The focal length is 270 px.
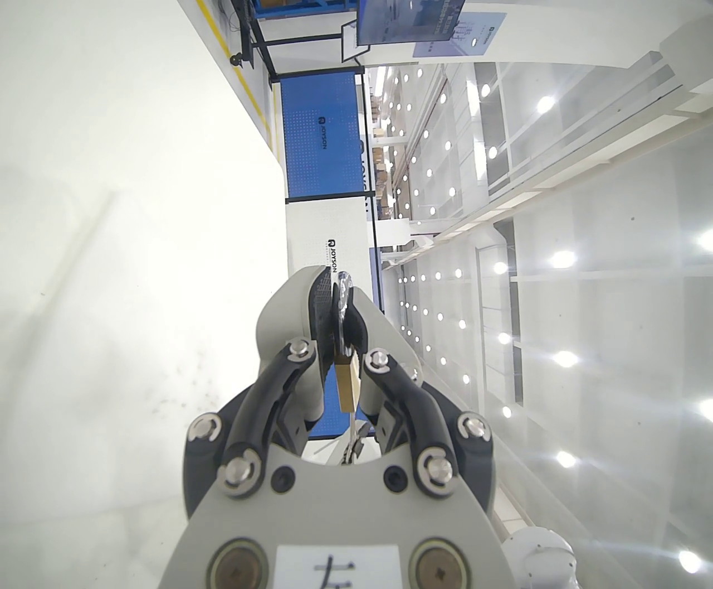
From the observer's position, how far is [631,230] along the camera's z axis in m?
2.978

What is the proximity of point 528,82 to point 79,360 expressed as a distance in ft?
18.570

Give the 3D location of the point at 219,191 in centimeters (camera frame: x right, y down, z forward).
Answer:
(-16.1, -12.9, 33.0)

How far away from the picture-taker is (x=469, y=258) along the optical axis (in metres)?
5.840

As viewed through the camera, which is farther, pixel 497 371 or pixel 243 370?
pixel 497 371

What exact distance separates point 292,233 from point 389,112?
18.075 ft

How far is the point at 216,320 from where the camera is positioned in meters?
0.315

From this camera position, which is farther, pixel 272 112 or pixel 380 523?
pixel 272 112

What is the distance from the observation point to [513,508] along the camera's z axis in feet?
14.578

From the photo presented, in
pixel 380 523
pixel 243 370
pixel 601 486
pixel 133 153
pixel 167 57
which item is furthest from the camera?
pixel 601 486

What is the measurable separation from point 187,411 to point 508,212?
18.599ft

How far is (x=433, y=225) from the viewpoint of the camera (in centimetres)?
620.8

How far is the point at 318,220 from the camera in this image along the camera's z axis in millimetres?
3030

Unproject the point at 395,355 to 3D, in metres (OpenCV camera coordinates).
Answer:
(0.018, 0.022, 0.096)

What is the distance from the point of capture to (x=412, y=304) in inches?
295.37

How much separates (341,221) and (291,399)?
306.6 centimetres

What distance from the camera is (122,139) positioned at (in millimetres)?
181

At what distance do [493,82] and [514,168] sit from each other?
1.580 m

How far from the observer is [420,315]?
24.633 ft

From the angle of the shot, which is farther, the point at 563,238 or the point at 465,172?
the point at 465,172

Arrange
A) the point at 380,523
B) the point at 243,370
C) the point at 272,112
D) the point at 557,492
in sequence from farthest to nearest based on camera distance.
the point at 557,492 > the point at 272,112 > the point at 243,370 > the point at 380,523

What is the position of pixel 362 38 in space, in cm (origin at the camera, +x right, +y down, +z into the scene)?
(12.3, -206.9, 204.7)

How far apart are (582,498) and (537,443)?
3.083ft
